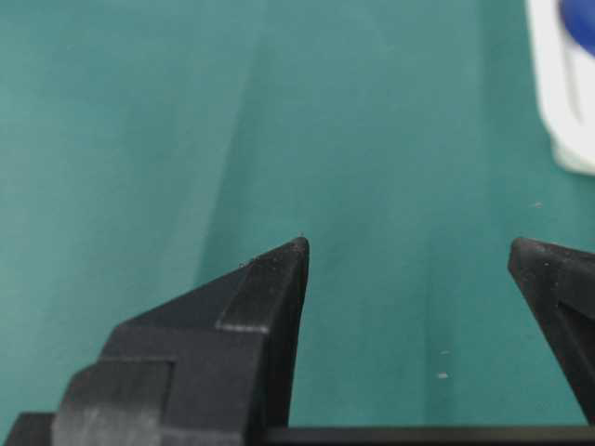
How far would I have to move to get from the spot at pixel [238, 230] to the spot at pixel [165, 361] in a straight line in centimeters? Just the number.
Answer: 18.6
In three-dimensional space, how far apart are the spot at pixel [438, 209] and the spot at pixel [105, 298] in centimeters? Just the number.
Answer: 15.2
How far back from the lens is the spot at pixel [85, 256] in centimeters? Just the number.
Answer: 25.5
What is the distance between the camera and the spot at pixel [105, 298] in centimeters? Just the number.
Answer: 24.7
